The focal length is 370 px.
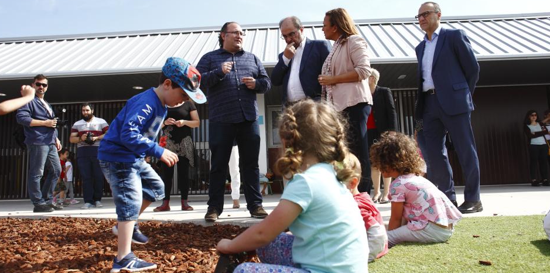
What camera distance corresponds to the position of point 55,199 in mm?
8080

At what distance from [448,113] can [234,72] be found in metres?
2.43

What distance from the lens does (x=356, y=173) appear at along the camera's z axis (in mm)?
1726

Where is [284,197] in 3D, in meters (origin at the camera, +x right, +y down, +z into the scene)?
(0.04, 0.24, 1.46)

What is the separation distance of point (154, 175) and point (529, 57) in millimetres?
7938

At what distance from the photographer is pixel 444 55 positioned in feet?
13.9

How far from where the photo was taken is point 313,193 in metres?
1.45

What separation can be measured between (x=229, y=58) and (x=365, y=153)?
1.80 metres

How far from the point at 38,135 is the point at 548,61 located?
9.87 metres

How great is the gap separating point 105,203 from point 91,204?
102cm

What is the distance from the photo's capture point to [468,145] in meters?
4.07

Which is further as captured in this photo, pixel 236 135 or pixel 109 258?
pixel 236 135

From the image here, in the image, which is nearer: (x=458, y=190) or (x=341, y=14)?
(x=341, y=14)

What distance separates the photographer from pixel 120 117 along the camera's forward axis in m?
2.42

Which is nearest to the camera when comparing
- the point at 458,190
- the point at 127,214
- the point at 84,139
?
the point at 127,214

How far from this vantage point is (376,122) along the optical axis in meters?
5.45

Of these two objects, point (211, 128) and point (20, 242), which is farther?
point (211, 128)

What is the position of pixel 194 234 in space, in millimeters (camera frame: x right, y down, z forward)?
(-728, 878, 3303)

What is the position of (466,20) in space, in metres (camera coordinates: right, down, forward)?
(5.95, -3.59, 11.41)

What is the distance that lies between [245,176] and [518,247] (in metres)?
2.51

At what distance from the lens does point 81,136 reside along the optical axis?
6428 millimetres

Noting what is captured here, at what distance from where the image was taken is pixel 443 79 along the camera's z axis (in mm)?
4197

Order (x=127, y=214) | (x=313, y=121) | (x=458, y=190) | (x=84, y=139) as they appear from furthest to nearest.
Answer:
(x=458, y=190) > (x=84, y=139) > (x=127, y=214) > (x=313, y=121)
